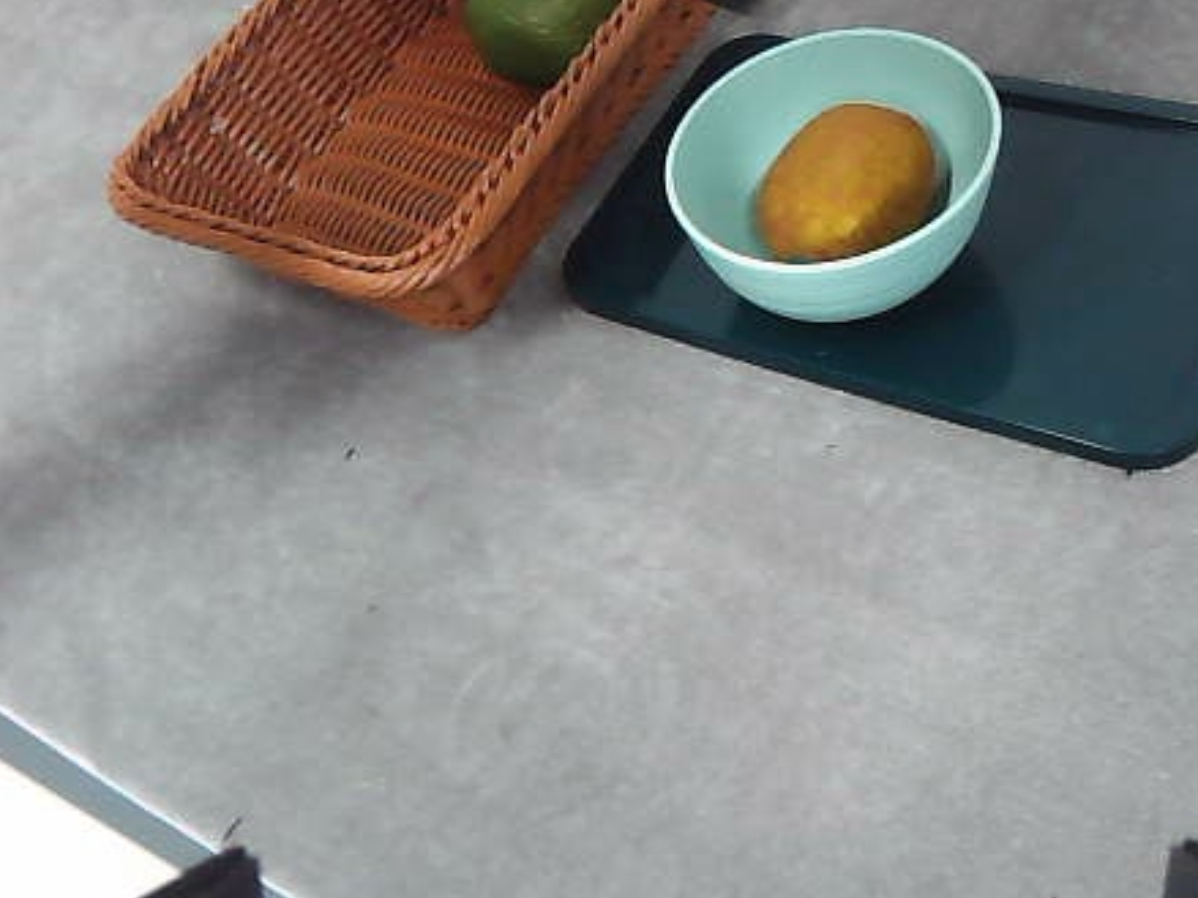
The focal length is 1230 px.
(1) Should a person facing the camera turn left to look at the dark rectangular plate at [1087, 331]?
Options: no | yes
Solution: yes
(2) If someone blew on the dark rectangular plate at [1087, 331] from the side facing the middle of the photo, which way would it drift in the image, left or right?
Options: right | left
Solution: right
